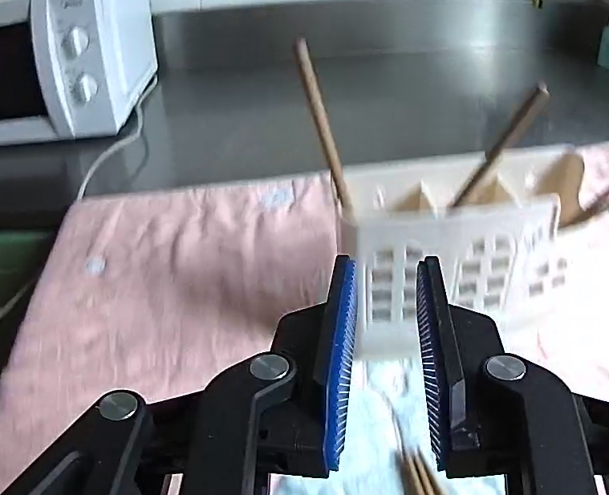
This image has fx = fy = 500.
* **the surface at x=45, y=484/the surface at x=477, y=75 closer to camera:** The surface at x=45, y=484
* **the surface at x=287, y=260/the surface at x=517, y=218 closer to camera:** The surface at x=517, y=218
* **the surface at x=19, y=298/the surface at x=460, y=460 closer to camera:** The surface at x=460, y=460
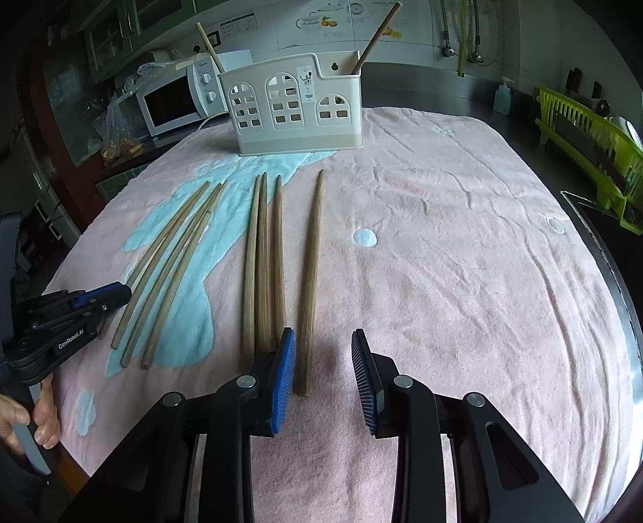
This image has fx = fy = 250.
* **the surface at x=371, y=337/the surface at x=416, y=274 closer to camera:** The surface at x=371, y=337
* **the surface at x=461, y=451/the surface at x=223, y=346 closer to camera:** The surface at x=461, y=451
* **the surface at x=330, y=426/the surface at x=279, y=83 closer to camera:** The surface at x=330, y=426
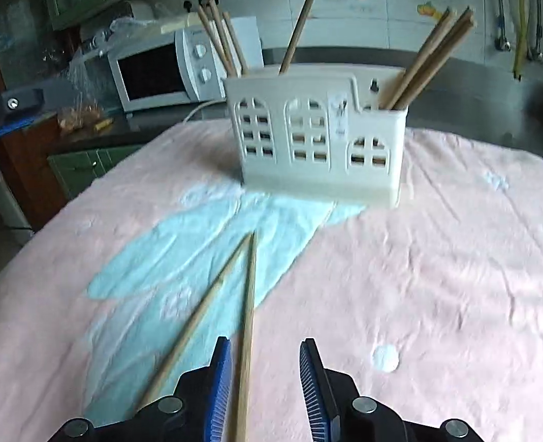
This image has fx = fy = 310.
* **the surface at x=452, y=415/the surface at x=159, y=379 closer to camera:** The surface at x=452, y=415
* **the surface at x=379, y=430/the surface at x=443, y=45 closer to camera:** The surface at x=379, y=430
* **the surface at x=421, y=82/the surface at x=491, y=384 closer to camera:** The surface at x=491, y=384
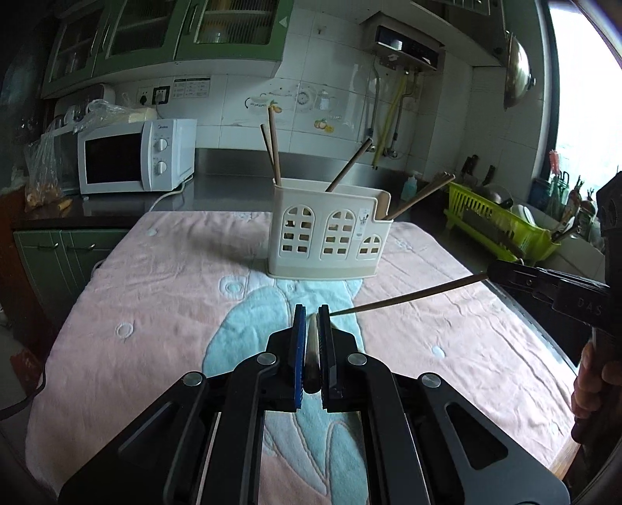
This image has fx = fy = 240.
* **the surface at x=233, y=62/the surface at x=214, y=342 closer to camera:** The surface at x=214, y=342
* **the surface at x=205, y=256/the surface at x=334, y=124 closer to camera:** The surface at x=205, y=256
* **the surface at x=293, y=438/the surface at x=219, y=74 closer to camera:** The surface at x=293, y=438
